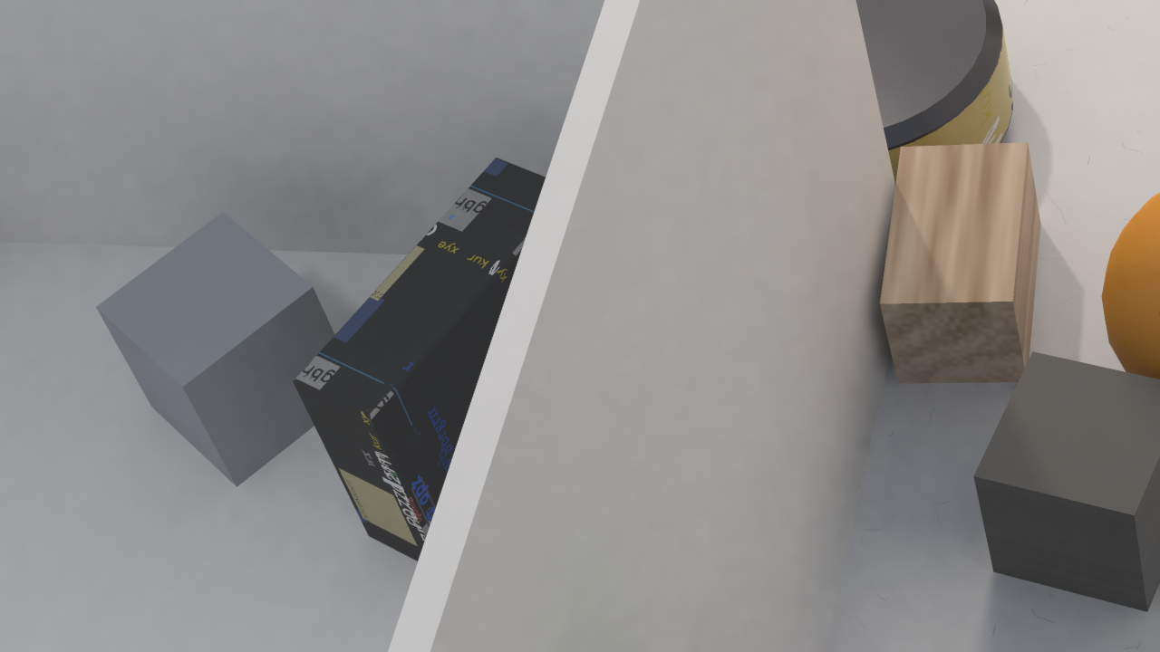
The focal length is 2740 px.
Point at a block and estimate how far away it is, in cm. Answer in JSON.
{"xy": [1077, 482], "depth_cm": 64.9}
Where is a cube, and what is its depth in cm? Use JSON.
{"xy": [222, 344], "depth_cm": 73.3}
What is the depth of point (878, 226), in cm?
72.1
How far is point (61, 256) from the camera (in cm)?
83.7
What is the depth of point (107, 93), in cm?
77.8
